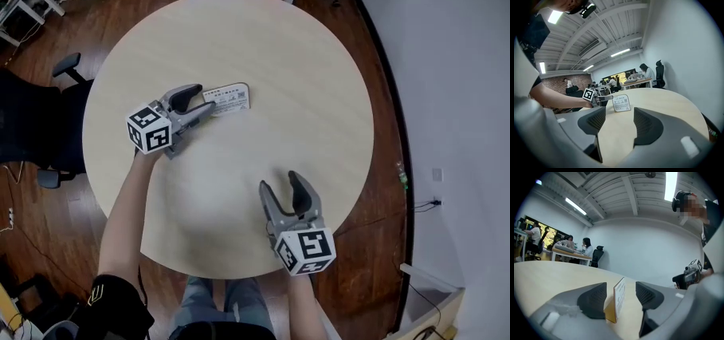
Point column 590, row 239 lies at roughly 8 ft from the camera.
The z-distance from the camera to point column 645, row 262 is 4 ft.
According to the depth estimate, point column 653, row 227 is 4 ft from the camera.
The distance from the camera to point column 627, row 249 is 5 ft.
